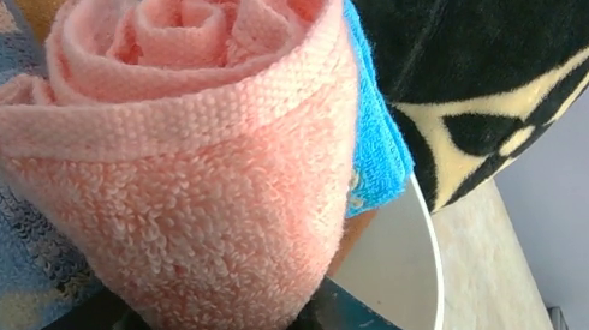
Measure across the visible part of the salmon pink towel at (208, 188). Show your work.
True size ≈ 5.0 cm
Opposite edges: (98, 275), (356, 74)
Size in the image = √((356 − 98)² + (275 − 74)²) = 327 px
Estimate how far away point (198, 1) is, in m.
0.090
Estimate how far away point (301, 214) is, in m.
0.079
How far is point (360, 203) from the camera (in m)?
0.166
